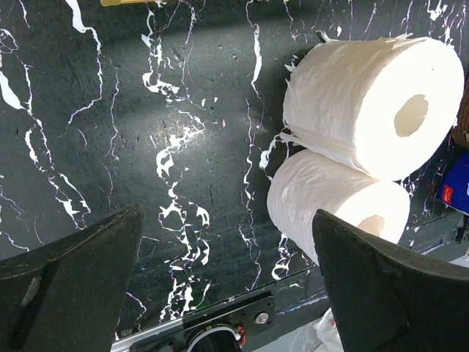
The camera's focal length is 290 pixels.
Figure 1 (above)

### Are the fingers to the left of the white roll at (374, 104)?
Yes

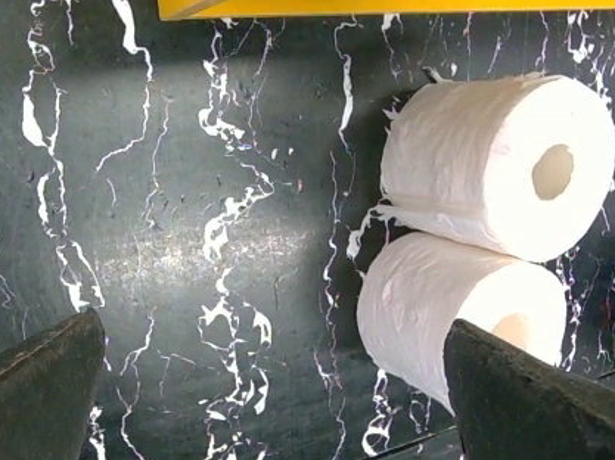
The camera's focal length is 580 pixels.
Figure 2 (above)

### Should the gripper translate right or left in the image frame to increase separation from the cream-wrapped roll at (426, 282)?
Left

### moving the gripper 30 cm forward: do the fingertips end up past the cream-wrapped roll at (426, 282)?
Yes

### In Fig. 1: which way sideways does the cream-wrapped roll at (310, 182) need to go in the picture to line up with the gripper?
Left

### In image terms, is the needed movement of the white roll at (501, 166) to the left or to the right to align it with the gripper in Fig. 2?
Left

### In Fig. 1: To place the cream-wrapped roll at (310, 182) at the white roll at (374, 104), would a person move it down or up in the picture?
Up

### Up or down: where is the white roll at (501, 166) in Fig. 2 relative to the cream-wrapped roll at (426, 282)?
Up

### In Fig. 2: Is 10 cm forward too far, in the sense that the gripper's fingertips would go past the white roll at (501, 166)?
No

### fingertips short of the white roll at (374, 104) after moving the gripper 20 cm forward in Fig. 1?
No

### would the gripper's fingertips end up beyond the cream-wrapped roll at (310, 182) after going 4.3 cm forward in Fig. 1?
No

